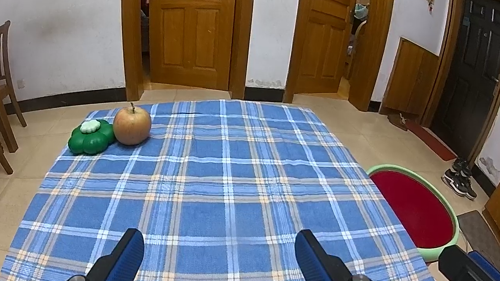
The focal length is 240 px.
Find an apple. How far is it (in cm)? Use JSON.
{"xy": [132, 125], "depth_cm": 37.0}
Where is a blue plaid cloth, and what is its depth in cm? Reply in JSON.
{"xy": [224, 191], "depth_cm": 32.7}
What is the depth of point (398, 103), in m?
2.076
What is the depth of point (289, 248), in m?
0.258
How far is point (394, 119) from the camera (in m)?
2.023
